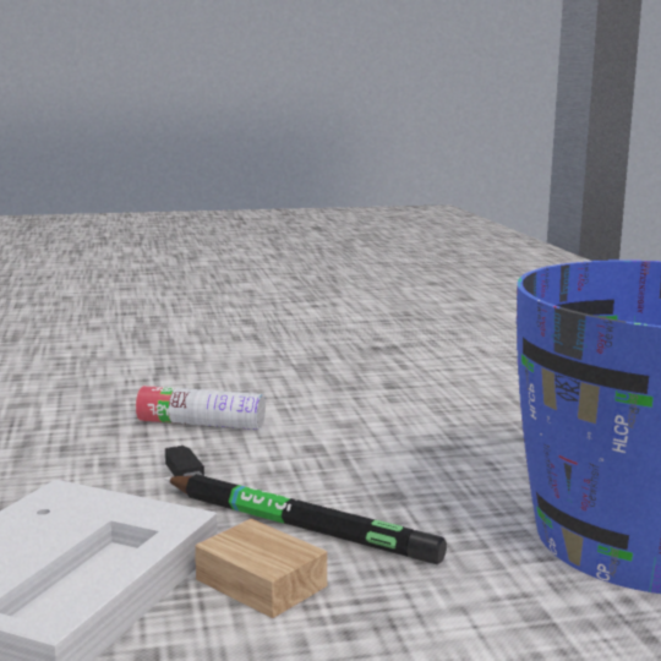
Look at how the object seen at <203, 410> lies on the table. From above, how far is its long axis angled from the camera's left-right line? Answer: approx. 11 deg
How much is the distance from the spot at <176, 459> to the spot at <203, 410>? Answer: approx. 5.5cm
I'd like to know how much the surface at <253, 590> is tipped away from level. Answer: approx. 90 deg
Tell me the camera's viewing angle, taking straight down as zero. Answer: approx. 75 deg
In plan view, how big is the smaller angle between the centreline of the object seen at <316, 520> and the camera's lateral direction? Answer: approx. 29 deg
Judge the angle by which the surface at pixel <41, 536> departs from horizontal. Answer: approx. 0 deg
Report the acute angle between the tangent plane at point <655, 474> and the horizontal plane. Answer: approx. 82 deg
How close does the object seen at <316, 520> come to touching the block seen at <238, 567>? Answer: approx. 2.3cm
